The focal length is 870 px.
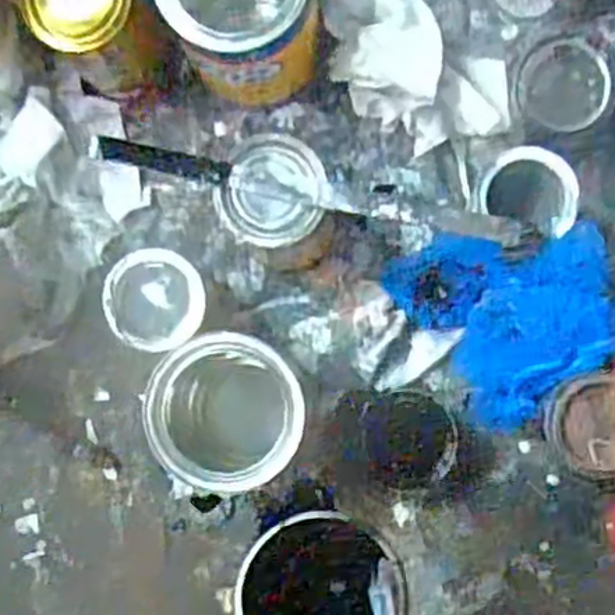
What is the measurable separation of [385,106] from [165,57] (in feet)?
0.57

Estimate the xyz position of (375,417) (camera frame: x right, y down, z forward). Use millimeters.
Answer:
(55, 88, 690)

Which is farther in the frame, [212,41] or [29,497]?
[29,497]

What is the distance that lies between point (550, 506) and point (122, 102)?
468mm

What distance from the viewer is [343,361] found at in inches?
27.38

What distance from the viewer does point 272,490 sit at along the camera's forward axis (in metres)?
0.69

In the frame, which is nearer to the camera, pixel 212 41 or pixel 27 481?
pixel 212 41

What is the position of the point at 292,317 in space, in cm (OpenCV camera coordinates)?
(-1.2, 0.9, 70.8)

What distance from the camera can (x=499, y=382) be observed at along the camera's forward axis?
649mm

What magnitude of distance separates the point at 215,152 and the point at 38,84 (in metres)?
0.14

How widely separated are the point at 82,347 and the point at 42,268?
0.07 m

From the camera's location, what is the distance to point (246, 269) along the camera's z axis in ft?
2.35

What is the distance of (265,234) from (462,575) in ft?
1.04

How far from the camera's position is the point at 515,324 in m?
0.61

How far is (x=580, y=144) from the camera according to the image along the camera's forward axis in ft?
2.30

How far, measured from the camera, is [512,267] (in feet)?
2.01

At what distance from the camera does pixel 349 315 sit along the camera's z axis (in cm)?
70.0

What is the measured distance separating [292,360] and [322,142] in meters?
0.18

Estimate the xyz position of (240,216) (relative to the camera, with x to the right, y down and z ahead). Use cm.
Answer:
(-4.3, -5.8, 58.3)

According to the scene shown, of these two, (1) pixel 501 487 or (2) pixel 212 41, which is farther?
(1) pixel 501 487

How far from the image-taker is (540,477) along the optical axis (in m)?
0.68
